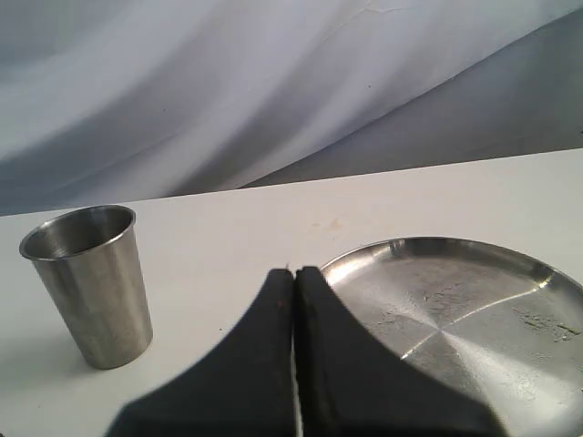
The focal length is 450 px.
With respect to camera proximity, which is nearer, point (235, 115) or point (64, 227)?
point (64, 227)

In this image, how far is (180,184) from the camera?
913 millimetres

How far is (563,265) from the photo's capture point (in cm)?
44.1

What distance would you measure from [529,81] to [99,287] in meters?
0.888

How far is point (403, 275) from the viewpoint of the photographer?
1.405 feet

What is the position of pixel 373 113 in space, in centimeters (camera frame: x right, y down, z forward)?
(16.6, -16.9, 89.4)

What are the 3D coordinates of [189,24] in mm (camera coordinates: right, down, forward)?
(-168, -293, 758)

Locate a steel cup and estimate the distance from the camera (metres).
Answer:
[89,283], 0.326 metres

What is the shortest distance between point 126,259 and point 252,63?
0.551m

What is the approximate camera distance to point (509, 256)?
0.416m

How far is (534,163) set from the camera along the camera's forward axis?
0.641 m

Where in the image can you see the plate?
[455, 310]

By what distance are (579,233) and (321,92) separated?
1.665ft

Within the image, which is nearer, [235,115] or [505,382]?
[505,382]

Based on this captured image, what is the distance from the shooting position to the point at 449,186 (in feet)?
2.010

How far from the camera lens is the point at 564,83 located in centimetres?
90.3

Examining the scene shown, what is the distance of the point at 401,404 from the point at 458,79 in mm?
925

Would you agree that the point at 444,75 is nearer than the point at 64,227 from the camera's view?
No

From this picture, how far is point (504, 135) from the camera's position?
0.948m
